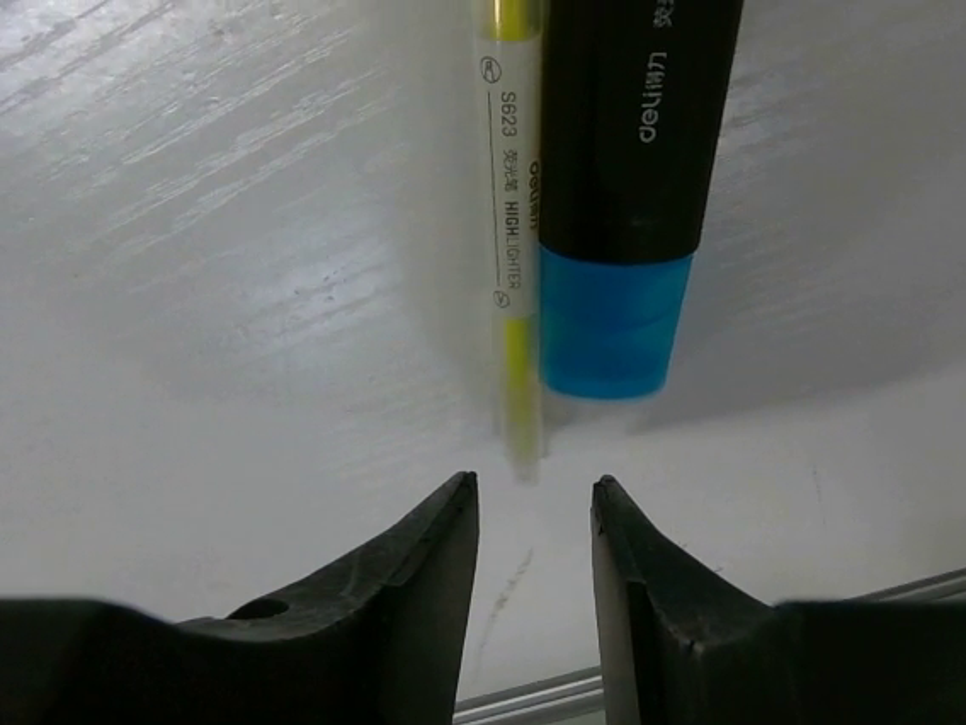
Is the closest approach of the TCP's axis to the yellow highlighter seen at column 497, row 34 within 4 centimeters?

No.

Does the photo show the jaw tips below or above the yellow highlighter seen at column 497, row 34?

Below.

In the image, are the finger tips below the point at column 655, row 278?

Yes.

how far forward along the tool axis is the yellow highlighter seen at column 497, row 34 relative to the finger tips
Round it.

Approximately 2 centimeters.

